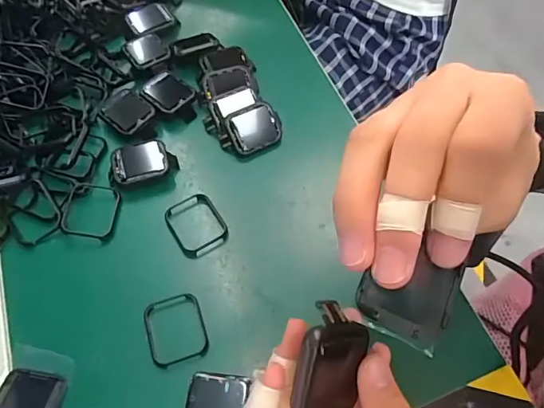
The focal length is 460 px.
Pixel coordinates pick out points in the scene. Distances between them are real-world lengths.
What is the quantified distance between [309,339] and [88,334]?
0.180 meters

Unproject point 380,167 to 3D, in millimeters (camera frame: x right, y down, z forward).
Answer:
(38, -13, 160)

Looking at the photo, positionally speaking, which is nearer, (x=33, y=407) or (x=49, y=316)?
(x=33, y=407)

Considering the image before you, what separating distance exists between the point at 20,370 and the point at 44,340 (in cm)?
2.2

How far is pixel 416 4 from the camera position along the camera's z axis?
2.215ft

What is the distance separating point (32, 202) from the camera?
35.2cm

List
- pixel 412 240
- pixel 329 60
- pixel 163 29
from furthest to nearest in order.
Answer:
1. pixel 329 60
2. pixel 163 29
3. pixel 412 240

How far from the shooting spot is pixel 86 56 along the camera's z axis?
0.428m

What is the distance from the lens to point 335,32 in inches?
26.57

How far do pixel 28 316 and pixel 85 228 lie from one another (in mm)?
70

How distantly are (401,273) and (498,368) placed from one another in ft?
0.629

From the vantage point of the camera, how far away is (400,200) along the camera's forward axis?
0.153m

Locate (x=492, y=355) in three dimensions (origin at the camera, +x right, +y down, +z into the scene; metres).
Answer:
(0.144, 0.099, 0.299)

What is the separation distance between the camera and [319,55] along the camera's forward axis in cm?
65.9

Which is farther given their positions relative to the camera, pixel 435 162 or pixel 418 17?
pixel 418 17

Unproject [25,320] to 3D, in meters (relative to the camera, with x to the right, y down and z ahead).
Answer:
(-0.164, 0.078, 0.305)

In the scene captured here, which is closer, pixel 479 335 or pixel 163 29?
pixel 479 335

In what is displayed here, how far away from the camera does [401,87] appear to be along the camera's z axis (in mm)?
717

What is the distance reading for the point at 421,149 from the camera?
15.5 cm

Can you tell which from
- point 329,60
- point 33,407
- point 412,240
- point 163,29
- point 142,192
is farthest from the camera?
point 329,60

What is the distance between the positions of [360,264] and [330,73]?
21.67 inches

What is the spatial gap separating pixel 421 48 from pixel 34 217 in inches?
24.53

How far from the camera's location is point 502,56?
1.508m
